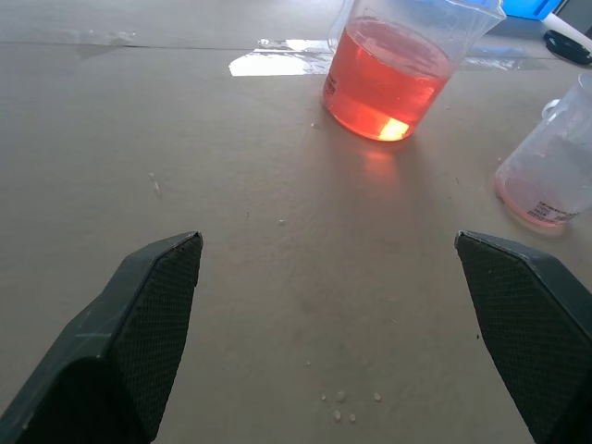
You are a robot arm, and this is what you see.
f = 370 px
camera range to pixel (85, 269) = 6.1 in
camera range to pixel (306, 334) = 6.4 in
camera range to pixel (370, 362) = 6.4 in
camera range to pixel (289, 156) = 9.3 in
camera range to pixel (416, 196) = 9.7 in
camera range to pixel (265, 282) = 6.9 in
